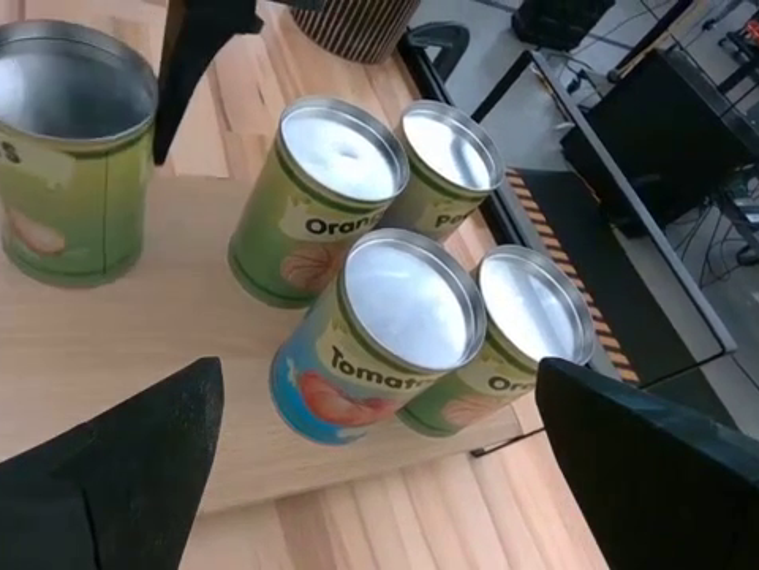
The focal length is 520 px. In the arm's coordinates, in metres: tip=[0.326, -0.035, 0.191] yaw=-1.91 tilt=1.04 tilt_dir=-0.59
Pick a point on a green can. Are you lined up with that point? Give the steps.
Green can: pixel (60, 151)
Where the gripper would land, going straight down: (204, 539)
Error right in the picture ≈ -0.096 m
Error up in the picture ≈ 0.100 m
Picture right, in the arm's axes = (cos(yaw), sin(yaw)) = (cos(-1.91), sin(-1.91)) = (-0.333, -0.943)
Picture up, in the arm's axes = (-sin(yaw), cos(yaw)) = (0.943, -0.333)
Move = error right × picture right + error up × picture up = -0.096 × (-0.333, -0.943) + 0.100 × (0.943, -0.333) = (0.126, 0.057) m
Target = tip + move = (0.326, -0.035) + (0.126, 0.057) = (0.452, 0.022) m
Length of the move = √(0.126² + 0.057²) = 0.138 m
Lined up (within 0.02 m)? 0.138 ≥ 0.02, so no
